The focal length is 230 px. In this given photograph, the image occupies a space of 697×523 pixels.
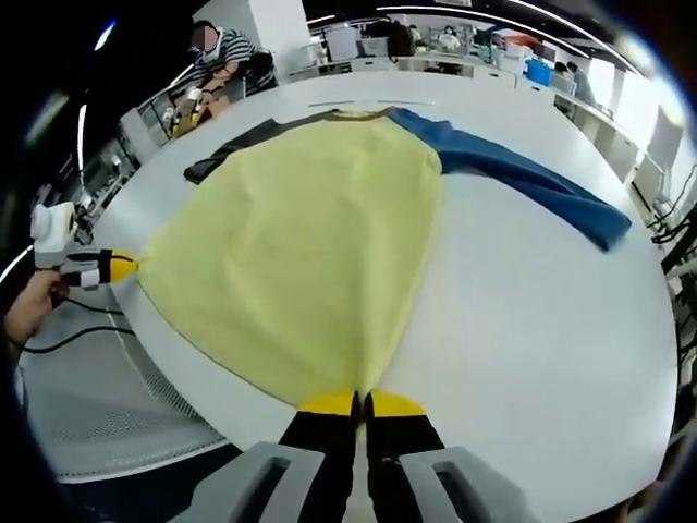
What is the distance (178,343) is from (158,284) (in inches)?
3.47

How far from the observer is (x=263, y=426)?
0.389ft

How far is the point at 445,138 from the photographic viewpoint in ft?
0.775

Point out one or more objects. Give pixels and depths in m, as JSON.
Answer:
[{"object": "yellow shirt", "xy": [300, 240], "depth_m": 0.180}, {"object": "white table", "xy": [523, 316], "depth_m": 0.122}]

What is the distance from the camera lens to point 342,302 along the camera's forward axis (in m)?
0.145

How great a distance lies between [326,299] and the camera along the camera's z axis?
0.490ft

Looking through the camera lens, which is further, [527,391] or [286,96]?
[286,96]

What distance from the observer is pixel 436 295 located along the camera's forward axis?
142mm

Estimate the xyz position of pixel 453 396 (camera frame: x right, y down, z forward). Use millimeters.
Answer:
(54, 63, 111)

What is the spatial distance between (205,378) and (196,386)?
0.013 m

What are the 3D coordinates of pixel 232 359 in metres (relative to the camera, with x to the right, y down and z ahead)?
(-0.090, 0.054, 0.142)

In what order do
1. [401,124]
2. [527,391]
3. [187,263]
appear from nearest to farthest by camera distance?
[527,391]
[187,263]
[401,124]

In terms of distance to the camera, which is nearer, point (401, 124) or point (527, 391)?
point (527, 391)

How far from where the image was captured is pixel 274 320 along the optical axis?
14.7 centimetres

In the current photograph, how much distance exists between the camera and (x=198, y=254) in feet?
0.661

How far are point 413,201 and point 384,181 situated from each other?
0.037m

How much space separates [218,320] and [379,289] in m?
0.126

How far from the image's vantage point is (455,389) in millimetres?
112
